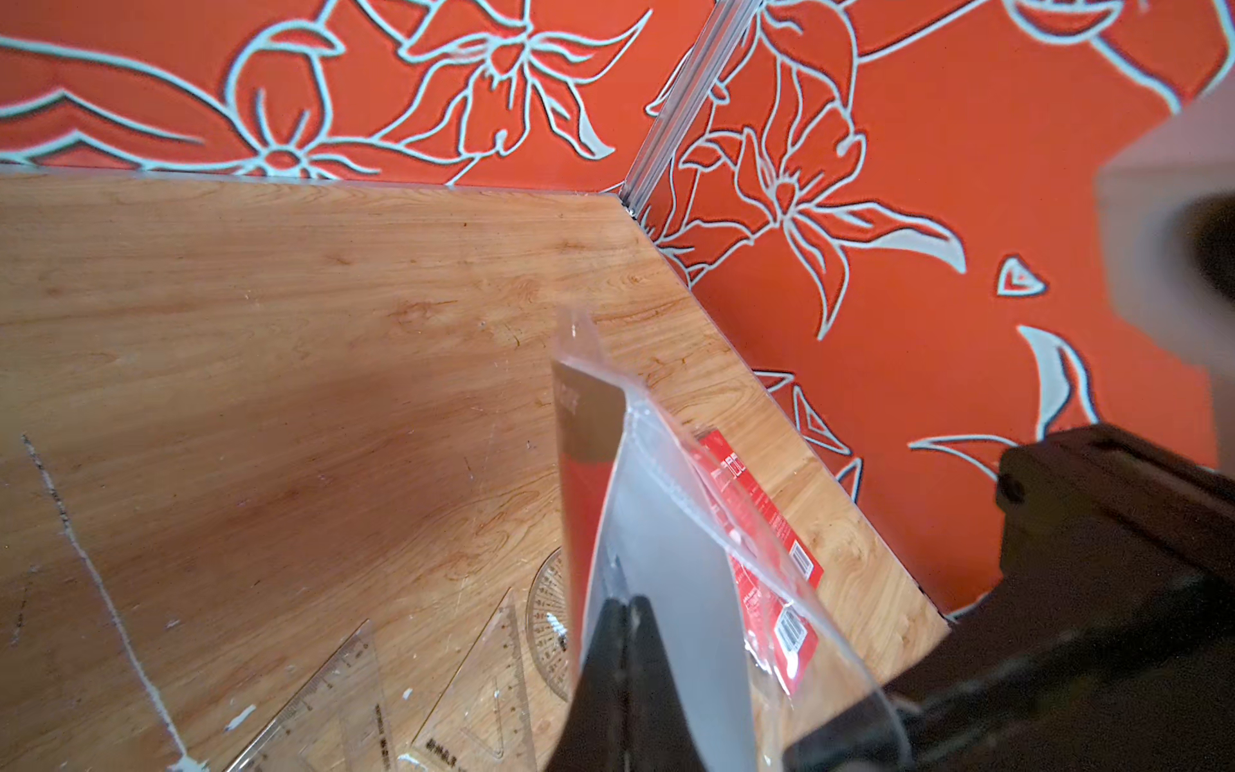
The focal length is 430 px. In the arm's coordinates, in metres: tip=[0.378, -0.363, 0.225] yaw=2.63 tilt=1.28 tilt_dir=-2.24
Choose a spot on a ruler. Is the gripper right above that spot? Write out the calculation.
Ruler: at (328, 730)
Going straight down, the gripper lands at: (441, 735)
Offset right in the image: about -0.052 m
Offset up in the image: about -0.001 m
Image right, in the arm's axes = (cos(yaw), sin(yaw)) = (cos(2.63), sin(2.63)) = (-0.872, 0.490)
Image up, in the arm's axes = (-sin(yaw), cos(yaw)) = (-0.490, -0.872)
Move = offset right * image right + offset up * image up = -0.052 * (-0.872, 0.490) + (-0.001) * (-0.490, -0.872) = (0.046, -0.025) m
Goal = tip + move = (0.378, -0.363) + (0.046, -0.025) = (0.424, -0.388) m
Distance to move = sqrt(0.046^2 + (-0.025)^2) = 0.052 m
Lined up (within 0.02 m)? 0.052 >= 0.02, so no
